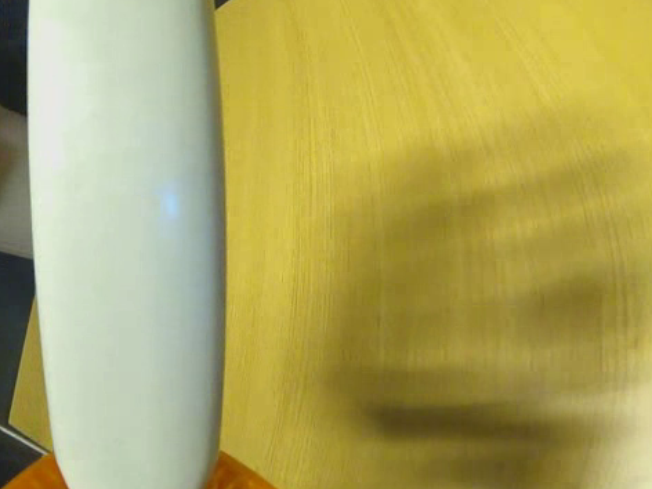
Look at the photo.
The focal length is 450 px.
closest to lens, the point at (438, 435) or the small broom at (126, 221): The small broom at (126, 221).
range the point at (162, 40) to the small broom at (126, 221): 4.0 centimetres.
depth to the point at (370, 75): 38.2 centimetres.
the point at (358, 286) depth estimate: 33.7 centimetres.
direct distance the point at (370, 75)–the point at (180, 125): 34.9 centimetres.
